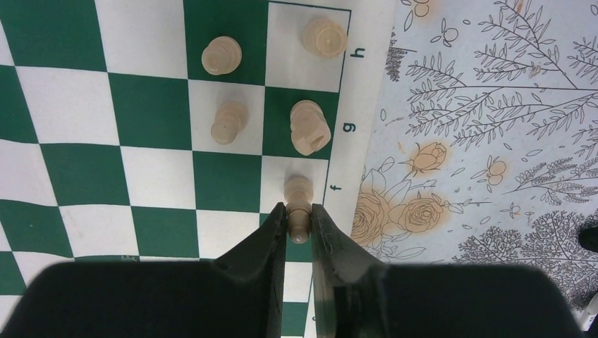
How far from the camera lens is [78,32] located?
0.437 ft

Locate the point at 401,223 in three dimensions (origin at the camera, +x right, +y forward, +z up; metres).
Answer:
(0.063, 0.193, -0.032)

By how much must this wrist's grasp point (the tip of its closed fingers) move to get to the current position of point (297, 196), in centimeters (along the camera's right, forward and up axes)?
(-0.2, 1.6, 0.5)

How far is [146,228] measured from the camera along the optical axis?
0.18 metres

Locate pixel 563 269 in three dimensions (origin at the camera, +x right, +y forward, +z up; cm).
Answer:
(19.1, 22.0, -7.1)

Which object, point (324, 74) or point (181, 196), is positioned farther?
point (181, 196)

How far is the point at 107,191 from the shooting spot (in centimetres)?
16.8

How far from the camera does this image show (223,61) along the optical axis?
125 mm

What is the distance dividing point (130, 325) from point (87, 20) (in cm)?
15.1

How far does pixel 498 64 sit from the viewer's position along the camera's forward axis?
15.3 centimetres

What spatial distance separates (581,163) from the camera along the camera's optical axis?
0.595ft

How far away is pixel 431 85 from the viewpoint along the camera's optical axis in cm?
15.5

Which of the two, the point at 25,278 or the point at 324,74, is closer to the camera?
the point at 324,74

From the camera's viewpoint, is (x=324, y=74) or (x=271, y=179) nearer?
(x=324, y=74)

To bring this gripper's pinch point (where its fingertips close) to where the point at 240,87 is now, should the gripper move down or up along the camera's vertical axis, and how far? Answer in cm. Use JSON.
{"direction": "up", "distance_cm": 6.0}

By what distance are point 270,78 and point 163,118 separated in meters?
0.06

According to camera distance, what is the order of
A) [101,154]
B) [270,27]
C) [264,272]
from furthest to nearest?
[101,154] → [270,27] → [264,272]

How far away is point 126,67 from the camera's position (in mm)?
141

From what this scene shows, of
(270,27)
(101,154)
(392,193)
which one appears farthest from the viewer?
(392,193)

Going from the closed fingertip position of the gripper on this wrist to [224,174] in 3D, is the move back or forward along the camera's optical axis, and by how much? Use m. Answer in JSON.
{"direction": "forward", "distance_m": 0.019}

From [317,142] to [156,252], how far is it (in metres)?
0.13

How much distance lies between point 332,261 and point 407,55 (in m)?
0.12

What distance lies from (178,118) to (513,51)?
171 millimetres

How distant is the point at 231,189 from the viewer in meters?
0.17

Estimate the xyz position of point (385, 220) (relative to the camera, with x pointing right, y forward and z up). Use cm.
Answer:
(5.2, 19.1, -3.0)

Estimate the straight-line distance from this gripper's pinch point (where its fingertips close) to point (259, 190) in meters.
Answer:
0.04

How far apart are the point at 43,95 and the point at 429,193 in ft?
0.69
